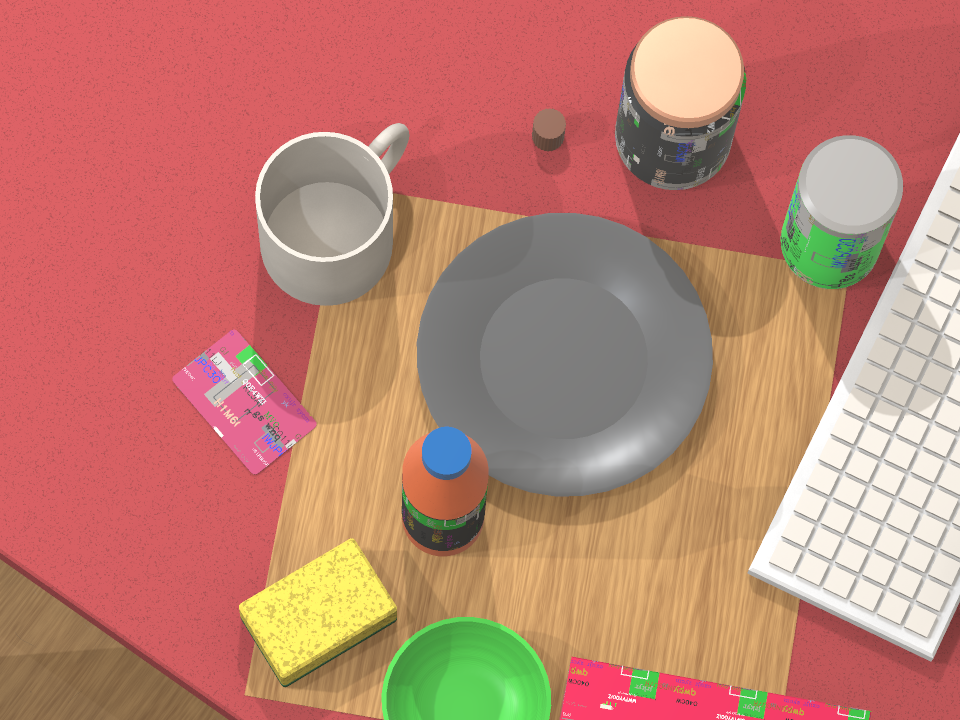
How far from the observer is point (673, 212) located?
244.2 centimetres

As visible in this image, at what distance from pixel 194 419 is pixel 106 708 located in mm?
654

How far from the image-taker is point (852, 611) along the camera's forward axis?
7.715 feet

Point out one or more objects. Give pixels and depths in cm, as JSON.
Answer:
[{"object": "bottle", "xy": [444, 492], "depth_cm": 224.7}, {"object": "card", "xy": [244, 401], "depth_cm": 239.6}]

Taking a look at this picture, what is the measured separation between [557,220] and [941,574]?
341 millimetres

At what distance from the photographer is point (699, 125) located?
2.333 metres

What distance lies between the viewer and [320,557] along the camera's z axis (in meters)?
2.335

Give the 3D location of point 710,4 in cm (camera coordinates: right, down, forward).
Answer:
(15.6, -24.0, 248.5)

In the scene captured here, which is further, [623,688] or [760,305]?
[760,305]

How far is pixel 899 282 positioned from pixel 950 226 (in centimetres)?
5.1

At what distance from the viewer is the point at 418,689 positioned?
2338 mm

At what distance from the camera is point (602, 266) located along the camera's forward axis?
7.938 feet

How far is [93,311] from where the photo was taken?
241.3cm

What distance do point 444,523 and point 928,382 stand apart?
342mm

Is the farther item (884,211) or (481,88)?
(481,88)

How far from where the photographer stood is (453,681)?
2.343m

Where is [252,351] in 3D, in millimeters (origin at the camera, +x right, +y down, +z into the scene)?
(-149, -6, 2406)
